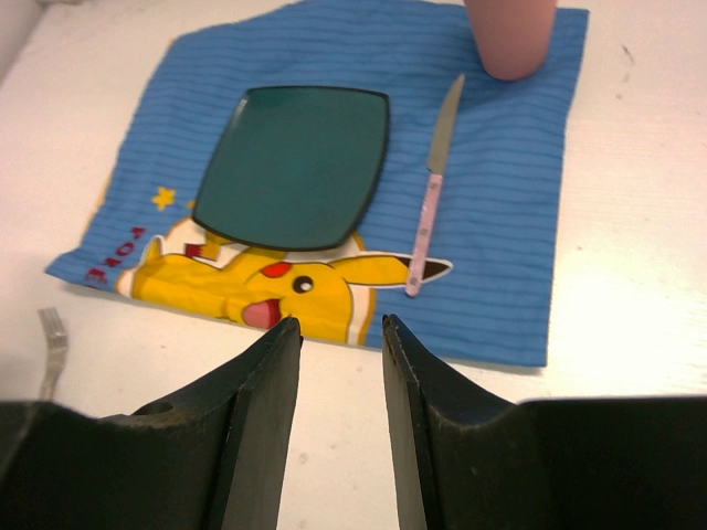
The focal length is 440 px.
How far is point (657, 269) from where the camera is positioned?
32.7 cm

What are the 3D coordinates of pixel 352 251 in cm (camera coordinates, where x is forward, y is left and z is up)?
(39.2, 0.3, 1.5)

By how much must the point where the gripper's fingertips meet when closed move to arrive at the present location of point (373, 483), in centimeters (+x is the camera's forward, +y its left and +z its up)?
(17.6, -1.9, -14.2)

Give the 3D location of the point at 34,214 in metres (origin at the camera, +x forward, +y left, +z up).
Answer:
(0.529, 0.393, 0.066)

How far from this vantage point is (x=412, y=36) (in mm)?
442

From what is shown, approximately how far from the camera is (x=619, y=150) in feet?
1.205

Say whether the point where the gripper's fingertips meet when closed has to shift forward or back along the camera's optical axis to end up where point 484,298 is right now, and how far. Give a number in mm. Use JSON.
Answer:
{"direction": "forward", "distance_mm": 197}

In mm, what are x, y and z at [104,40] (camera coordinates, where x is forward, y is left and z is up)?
(622, 363, 329)

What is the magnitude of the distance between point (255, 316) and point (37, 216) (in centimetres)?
34.8

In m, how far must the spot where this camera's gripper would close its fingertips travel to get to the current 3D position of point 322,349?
0.231

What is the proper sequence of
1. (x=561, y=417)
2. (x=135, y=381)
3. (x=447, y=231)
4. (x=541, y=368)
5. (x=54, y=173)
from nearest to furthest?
(x=561, y=417) → (x=541, y=368) → (x=447, y=231) → (x=135, y=381) → (x=54, y=173)

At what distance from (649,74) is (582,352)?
0.858ft

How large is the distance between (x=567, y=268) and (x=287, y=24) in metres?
0.382

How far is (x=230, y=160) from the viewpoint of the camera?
452 mm

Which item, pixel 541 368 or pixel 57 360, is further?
pixel 57 360

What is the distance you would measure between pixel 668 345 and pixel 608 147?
0.171 meters

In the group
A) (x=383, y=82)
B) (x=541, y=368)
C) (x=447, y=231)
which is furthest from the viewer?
(x=383, y=82)

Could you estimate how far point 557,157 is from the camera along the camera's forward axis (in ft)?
1.216

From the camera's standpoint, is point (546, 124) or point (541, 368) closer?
point (541, 368)

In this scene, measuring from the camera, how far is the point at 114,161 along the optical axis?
52.4 cm

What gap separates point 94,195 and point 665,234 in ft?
1.906

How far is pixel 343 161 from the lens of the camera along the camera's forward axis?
416 millimetres

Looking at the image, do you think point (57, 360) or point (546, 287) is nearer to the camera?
point (546, 287)

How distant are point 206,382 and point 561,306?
0.310 m

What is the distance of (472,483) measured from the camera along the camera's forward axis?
4.6cm

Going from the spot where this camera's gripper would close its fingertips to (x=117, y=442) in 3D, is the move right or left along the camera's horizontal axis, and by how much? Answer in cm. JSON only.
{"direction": "left", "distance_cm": 1.8}

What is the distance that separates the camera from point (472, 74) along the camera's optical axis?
1.399 feet
